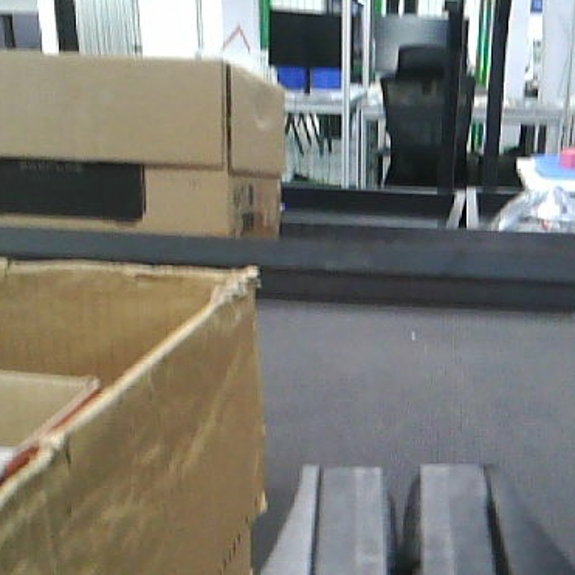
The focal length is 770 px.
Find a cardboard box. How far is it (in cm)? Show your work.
Location: (56, 141)
Edges: (88, 226), (96, 56)
Size in the image = sqrt((96 - 88)^2 + (226 - 56)^2) = 170 px
Physical size: about 21.0 cm
Depth = focal length * physical size / size in the image = 770 * 21.0 / 170 = 95.1 cm
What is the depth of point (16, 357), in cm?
44.3
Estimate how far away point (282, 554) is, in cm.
9.3
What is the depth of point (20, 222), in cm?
99.6
